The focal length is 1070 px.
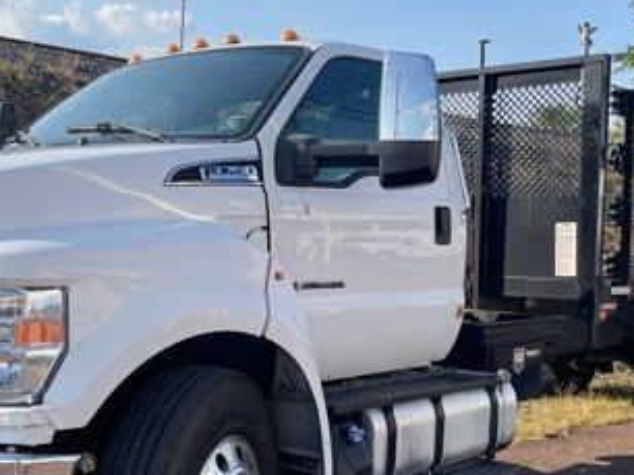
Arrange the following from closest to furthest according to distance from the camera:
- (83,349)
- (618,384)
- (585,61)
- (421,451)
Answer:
(83,349) → (421,451) → (585,61) → (618,384)

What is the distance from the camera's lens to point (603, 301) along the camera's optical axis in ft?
21.0

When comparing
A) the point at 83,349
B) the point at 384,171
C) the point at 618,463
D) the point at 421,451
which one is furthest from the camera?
the point at 618,463

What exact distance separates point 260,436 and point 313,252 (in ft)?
2.93

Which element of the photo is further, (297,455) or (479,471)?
(479,471)

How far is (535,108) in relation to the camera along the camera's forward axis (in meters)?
6.50

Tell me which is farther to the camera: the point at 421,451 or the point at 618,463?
the point at 618,463

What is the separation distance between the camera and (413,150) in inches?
158

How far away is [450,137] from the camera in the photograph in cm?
568

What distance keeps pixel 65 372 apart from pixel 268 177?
133 cm

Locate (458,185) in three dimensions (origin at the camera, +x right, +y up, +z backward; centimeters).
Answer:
(71, 26, -546)

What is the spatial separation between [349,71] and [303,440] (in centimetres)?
170

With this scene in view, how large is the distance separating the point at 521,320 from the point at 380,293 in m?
1.57

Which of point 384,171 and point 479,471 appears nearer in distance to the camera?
point 384,171

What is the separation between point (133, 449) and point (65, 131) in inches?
70.7

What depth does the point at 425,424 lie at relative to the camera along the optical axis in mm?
4813

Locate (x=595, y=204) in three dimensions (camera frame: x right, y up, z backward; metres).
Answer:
(1.59, 0.18, -6.23)

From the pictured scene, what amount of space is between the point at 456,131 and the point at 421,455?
2548 millimetres

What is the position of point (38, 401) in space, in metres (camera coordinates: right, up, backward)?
(-0.83, -0.49, -3.12)

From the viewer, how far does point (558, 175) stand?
6.40 metres

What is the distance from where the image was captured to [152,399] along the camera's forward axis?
137 inches

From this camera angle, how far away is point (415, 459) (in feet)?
15.7

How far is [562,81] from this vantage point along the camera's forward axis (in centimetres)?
644
